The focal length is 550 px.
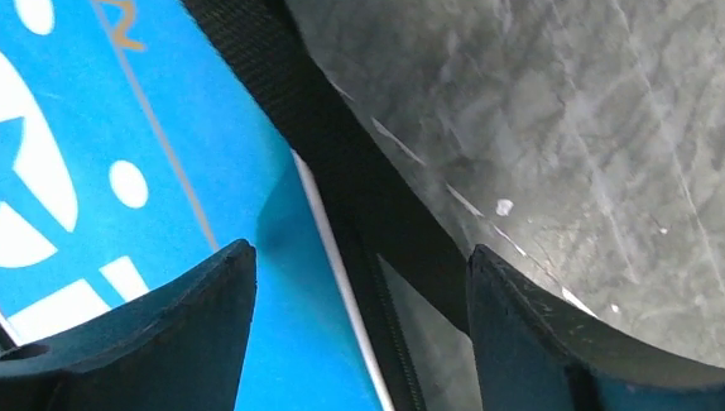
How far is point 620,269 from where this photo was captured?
21.1 centimetres

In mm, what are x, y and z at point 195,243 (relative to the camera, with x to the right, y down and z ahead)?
(-60, 14, 201)

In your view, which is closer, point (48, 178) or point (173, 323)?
point (173, 323)

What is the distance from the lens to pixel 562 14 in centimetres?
18.8

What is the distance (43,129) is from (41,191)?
27mm

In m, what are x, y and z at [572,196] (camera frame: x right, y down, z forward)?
(0.081, -0.003, 0.206)

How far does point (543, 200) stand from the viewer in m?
0.209

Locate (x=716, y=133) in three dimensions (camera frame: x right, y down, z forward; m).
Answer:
(0.128, -0.026, 0.190)

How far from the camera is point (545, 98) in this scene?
19.7 centimetres

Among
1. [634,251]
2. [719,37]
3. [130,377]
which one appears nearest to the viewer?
[130,377]

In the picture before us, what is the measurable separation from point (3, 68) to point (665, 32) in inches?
9.29

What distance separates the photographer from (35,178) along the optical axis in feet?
0.701

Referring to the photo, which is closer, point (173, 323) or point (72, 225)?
point (173, 323)

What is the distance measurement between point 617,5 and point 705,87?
1.70 inches

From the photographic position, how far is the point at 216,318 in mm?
113

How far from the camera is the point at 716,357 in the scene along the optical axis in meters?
0.214

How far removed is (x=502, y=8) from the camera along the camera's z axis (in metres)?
0.191

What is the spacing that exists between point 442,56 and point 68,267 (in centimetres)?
17.2

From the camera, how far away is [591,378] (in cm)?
6.3

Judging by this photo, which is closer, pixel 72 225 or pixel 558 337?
pixel 558 337

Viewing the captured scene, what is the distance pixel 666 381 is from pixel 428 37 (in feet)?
0.530

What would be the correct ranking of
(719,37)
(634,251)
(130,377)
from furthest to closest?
(634,251)
(719,37)
(130,377)
